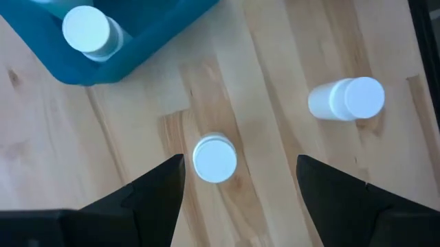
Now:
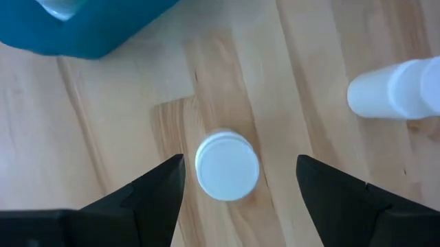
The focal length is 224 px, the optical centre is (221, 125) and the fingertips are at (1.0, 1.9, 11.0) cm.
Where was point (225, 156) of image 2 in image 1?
[213, 152]
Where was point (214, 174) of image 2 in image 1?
[206, 165]
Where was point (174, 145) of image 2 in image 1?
[176, 147]
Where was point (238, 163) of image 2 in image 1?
[222, 157]
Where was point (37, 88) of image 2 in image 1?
[69, 107]
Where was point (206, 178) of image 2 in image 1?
[201, 168]
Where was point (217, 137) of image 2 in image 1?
[207, 139]
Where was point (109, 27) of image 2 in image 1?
[126, 62]
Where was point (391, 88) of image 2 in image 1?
[331, 100]
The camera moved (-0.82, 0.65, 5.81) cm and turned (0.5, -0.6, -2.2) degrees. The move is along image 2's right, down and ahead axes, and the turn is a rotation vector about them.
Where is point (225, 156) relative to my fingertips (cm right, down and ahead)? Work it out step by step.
Match in image 1: (213, 152)
Lens distortion: small
Without the rotation = (213, 152) rotated by (-0.5, 0.6, 2.2) degrees = (214, 154)
Parallax in x = 214 - 225 = -11 px
Pixels from centre = 214 - 221 = -7 px
Depth = (focal length × move right - pixels from centre × move ahead) / parallax = (224 × (-0.82) - (-7) × 5.81) / (-11) = (-183.68 - (-40.67)) / (-11) = -143.01 / (-11) = 13.0 cm
Right of the camera = (x - centre x) × depth / focal length = (225 - 221) × 13.0 / 224 = 0.2 cm
Down from the camera = (y - centre y) × depth / focal length = (156 - 125) × 13.0 / 224 = 1.8 cm
From the fingertips = (right, down, depth) - fingertips = (0.2, 1.8, 13.0) - (1.0, 1.9, 11.0) = (-0.8, -0.1, 2.0) cm
Between the fingers? no
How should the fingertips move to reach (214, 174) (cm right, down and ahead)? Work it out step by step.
Match in image 1: (206, 165)
Lens distortion: small
Without the rotation = (206, 165) rotated by (-0.5, 0.6, 2.2) degrees = (207, 166)
Parallax in y = 166 - 174 = -8 px, too small to triangulate
Depth ≈ 12.5 cm
Right of the camera = (x - centre x) × depth / focal length = (214 - 221) × 12.5 / 224 = -0.4 cm
Down from the camera = (y - centre y) × depth / focal length = (174 - 125) × 12.5 / 224 = 2.7 cm
From the fingertips = (right, down, depth) - fingertips = (-0.4, 2.7, 12.5) - (1.0, 1.9, 11.0) = (-1.4, 0.8, 1.5) cm
Between the fingers? maybe
